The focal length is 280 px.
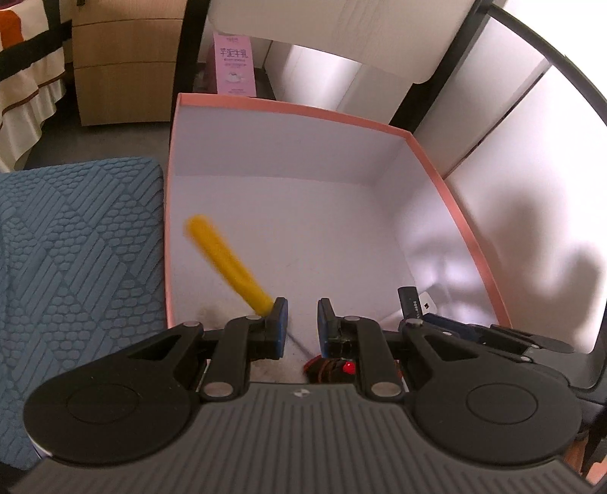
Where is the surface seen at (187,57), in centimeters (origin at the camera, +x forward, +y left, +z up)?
(21.3, 11.0, 17.1)

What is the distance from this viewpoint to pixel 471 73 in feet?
0.954

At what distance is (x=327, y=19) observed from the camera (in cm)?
22.5

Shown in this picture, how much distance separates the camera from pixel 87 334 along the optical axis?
0.640 ft

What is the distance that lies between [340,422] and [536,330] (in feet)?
1.180

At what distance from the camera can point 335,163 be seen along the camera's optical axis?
14.79 inches

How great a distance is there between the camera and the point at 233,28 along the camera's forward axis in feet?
0.685

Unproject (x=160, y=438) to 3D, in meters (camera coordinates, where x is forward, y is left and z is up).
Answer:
(0.040, 0.028, -0.039)

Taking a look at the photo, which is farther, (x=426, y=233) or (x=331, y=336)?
(x=426, y=233)

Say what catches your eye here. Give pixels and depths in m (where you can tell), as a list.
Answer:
- yellow-handled screwdriver [227, 262]
- blue textured mat [76, 258]: 0.223 m
- pink box [452, 197]: 0.306 m

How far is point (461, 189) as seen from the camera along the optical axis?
1.150 feet

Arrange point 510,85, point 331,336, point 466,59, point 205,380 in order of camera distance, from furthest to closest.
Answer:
1. point 466,59
2. point 510,85
3. point 331,336
4. point 205,380

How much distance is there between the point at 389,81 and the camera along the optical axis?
17.64 inches

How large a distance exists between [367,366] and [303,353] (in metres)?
0.212

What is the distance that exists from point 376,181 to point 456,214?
0.154 meters

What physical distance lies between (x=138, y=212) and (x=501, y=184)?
1.429 feet

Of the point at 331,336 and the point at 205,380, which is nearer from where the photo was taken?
the point at 205,380

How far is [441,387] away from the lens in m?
0.056
